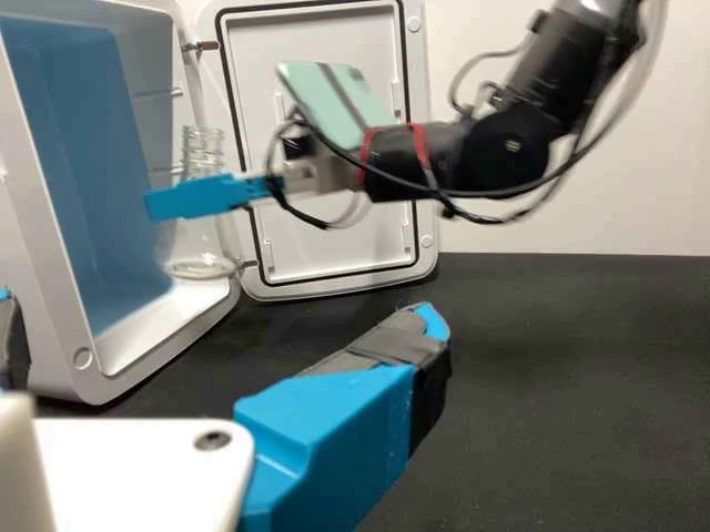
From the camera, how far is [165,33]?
549 mm

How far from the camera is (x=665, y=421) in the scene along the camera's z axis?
1.204 ft

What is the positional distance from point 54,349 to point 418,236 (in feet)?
1.39

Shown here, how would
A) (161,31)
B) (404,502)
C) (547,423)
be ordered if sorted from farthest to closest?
(161,31), (547,423), (404,502)

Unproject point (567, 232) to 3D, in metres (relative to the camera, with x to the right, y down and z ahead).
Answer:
(0.309, -0.051, 0.718)

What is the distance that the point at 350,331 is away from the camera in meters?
0.56

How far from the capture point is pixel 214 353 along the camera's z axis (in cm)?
54.3

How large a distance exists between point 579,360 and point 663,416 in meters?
0.09

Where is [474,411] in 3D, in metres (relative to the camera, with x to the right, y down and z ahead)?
(0.097, 0.115, 0.398)

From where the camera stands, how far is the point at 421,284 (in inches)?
26.40

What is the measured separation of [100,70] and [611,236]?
684 millimetres

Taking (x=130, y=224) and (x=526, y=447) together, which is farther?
(x=130, y=224)

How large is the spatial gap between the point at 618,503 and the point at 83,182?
24.44 inches

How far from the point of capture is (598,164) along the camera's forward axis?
0.68 m

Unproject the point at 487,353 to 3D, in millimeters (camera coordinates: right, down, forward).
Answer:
(131, 83, 483)

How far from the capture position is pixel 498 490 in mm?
320

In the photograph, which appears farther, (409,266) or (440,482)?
(409,266)

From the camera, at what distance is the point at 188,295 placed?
0.64m

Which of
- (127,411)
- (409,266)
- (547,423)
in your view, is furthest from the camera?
(409,266)

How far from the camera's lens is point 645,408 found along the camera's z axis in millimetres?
383

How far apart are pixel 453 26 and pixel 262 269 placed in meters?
0.41

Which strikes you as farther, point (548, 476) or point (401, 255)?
point (401, 255)

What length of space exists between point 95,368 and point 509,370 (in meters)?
0.37
